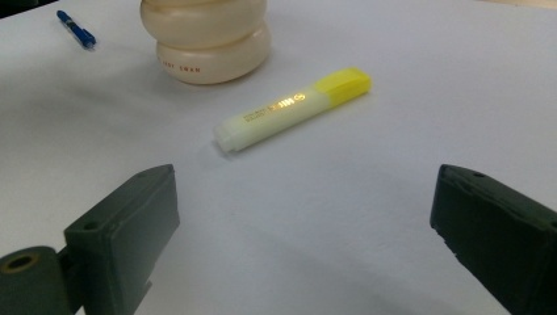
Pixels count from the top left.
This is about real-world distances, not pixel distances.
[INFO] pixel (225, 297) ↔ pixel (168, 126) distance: 13.3 cm.
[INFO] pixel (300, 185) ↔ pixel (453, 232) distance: 9.0 cm.
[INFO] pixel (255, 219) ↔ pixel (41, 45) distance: 36.8 cm.
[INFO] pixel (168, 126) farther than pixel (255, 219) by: 6.0 cm.
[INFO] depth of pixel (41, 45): 33.8 cm.
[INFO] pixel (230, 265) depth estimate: 13.6 cm.
